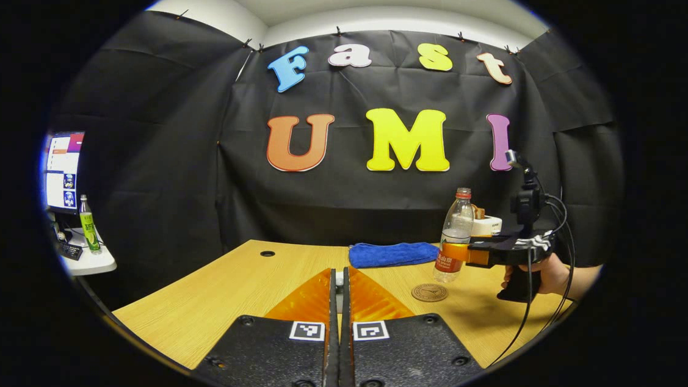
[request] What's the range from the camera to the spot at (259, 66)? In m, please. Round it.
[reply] 0.81
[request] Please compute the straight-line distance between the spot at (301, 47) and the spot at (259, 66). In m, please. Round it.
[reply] 0.28
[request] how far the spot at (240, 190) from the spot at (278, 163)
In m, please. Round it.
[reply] 0.22
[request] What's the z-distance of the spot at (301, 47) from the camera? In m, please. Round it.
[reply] 0.78
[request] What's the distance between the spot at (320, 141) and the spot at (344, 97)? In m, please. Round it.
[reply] 0.26
